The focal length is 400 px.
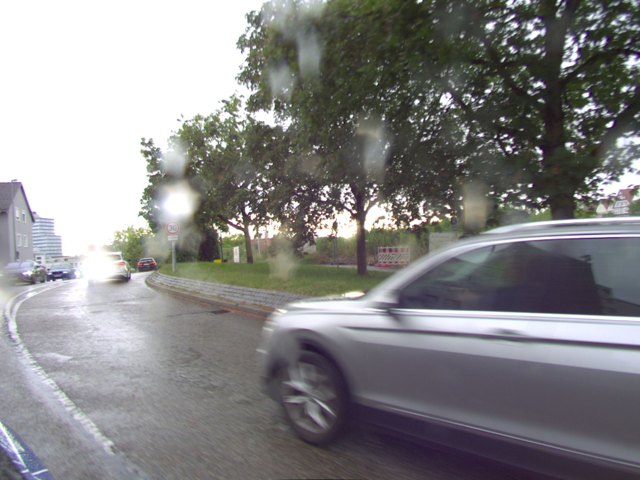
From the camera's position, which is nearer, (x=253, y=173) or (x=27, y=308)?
(x=27, y=308)

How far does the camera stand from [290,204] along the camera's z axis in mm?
13832

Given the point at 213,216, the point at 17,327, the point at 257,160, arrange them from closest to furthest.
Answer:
1. the point at 17,327
2. the point at 257,160
3. the point at 213,216

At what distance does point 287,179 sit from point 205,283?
5121 mm

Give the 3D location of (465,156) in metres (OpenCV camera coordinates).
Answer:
(3.23, -1.80, 8.79)

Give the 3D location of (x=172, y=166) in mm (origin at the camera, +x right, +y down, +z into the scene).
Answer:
(-7505, -3641, 20413)

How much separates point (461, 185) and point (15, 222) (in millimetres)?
49574

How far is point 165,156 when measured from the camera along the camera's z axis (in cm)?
2057

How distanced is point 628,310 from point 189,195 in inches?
804

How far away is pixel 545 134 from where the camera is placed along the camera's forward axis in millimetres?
7383

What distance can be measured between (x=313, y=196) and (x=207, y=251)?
22.8m

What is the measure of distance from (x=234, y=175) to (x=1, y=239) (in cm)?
3711

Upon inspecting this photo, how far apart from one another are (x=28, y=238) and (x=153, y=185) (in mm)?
35012

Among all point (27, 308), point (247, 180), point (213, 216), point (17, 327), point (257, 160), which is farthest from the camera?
point (213, 216)

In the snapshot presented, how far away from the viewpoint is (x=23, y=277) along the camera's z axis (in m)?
24.4

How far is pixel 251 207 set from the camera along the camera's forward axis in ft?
49.0

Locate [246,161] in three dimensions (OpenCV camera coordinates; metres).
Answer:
(-3.00, -3.13, 16.36)

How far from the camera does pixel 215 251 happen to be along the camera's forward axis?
34.7 metres

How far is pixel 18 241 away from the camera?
144ft

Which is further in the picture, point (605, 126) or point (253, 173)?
point (253, 173)

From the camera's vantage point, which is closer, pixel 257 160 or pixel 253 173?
pixel 253 173

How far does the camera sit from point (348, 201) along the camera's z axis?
44.9 feet

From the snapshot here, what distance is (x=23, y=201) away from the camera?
45.6 m
